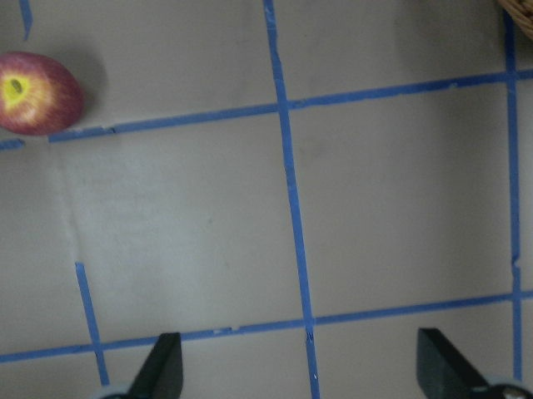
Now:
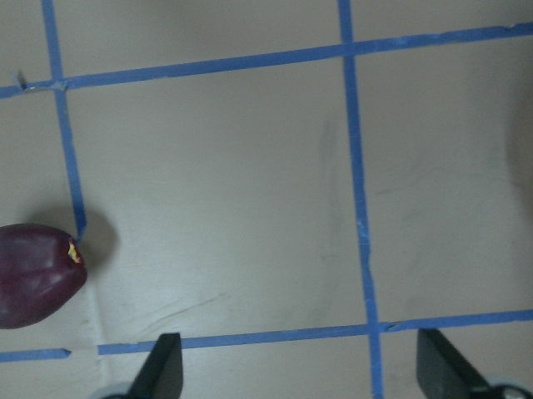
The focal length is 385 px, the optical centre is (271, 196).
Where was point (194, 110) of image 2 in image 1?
out of view
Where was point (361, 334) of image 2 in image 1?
[272, 111]
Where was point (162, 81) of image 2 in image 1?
out of view
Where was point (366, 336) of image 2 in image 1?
[277, 113]
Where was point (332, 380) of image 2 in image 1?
[251, 154]
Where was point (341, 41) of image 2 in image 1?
out of view
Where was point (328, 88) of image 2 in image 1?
out of view
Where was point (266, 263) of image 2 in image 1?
[189, 50]
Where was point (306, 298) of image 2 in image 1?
[226, 80]
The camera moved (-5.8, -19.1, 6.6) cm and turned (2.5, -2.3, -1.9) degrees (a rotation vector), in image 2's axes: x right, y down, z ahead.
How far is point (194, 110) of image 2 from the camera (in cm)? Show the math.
Match in image 1: out of view, so can't triangulate
Estimated depth: about 31.7 cm
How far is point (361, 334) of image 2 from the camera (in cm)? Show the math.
Match in image 1: (272, 111)
Lens distortion: small
With the camera's turn undone = (272, 111) rotated by (-2.5, 2.3, 1.9) degrees = (290, 129)
Disparity in y = 129 - 334 = -205 px
Pixels from centre = 129 - 196 = -67 px
Depth = (focal length * move down - pixels from centre * move ahead) / disparity = (385 * (-19.1) - (-67) * 6.6) / (-205) = (-7353.5 - (-442.2)) / (-205) = -6911.3 / (-205) = 33.7 cm
